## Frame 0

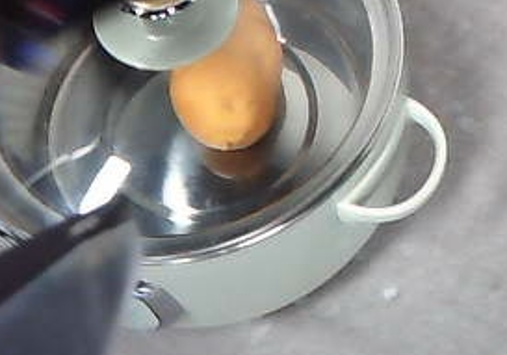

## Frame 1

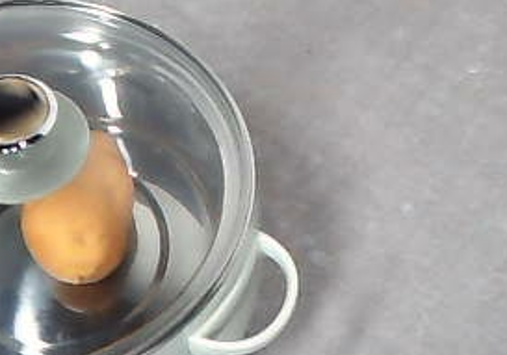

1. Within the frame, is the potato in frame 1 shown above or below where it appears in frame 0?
below
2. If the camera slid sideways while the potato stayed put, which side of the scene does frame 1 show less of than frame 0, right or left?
left
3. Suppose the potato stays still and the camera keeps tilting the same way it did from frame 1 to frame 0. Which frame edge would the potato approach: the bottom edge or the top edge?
the top edge
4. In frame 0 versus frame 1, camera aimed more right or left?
left
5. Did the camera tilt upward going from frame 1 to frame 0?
no
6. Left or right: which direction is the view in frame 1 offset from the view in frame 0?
right
